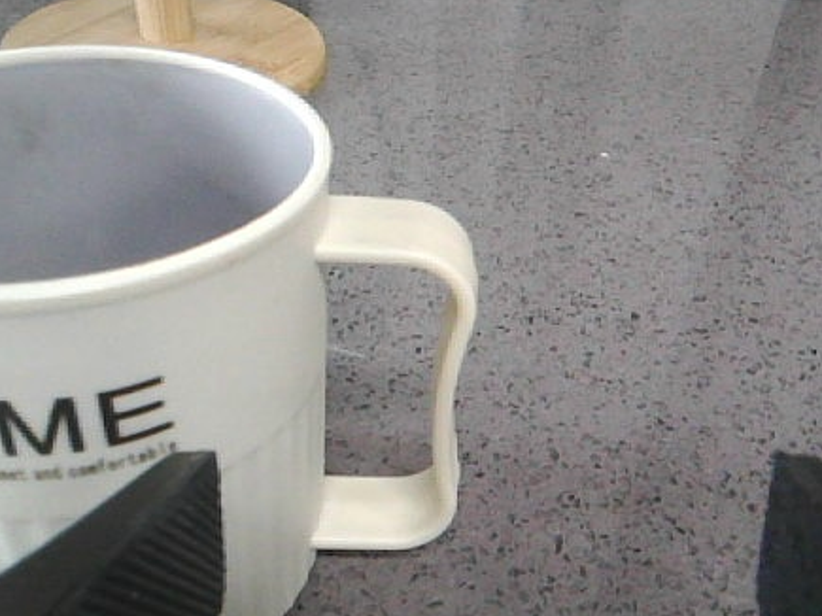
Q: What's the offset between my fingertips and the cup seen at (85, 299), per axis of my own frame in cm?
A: left by 5, up by 3 and forward by 1
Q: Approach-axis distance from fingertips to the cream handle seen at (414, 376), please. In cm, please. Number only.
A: 13
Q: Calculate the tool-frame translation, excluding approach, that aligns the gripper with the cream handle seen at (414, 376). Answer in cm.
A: left by 2 and down by 4
